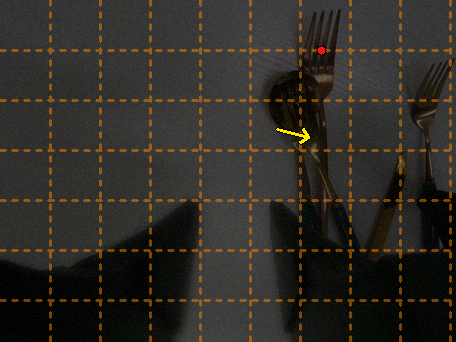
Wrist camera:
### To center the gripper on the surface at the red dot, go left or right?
right

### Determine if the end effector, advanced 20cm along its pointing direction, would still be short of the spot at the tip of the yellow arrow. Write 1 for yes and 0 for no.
0

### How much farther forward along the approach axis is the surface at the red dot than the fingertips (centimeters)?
13cm

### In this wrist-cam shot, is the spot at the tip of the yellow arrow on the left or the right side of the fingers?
right

